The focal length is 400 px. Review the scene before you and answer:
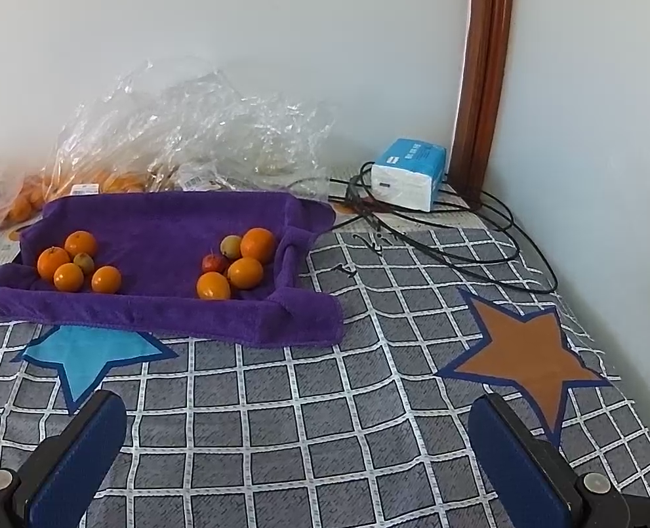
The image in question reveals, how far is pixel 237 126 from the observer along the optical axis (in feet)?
1.78

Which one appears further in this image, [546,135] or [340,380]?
[546,135]

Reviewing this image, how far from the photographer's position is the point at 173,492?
23.2cm

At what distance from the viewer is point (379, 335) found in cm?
35.1

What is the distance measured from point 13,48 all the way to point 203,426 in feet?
2.10

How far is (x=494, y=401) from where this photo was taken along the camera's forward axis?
3.80 inches

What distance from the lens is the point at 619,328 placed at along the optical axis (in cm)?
39.3

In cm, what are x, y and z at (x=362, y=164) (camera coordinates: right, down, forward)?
(6.6, -17.4, 69.0)

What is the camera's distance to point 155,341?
0.34 metres

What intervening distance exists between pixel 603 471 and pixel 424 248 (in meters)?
0.33

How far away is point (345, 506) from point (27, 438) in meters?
0.26

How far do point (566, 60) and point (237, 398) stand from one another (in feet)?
1.87

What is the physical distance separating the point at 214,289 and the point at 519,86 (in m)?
0.54

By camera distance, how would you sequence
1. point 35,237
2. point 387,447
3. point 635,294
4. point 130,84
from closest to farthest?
point 387,447
point 635,294
point 35,237
point 130,84

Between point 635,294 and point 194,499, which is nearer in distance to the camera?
point 194,499

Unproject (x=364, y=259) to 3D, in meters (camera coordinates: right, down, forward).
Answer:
(0.044, -0.005, 0.456)

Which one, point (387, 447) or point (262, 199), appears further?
point (262, 199)

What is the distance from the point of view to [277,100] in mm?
524

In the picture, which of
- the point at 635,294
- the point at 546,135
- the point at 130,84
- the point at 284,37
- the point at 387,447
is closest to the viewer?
the point at 387,447

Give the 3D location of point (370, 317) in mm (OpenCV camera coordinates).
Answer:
(43, 49, 370)

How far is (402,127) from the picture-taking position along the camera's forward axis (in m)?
0.67

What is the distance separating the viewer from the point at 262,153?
1.889 ft

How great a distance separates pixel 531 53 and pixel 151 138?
0.59 meters
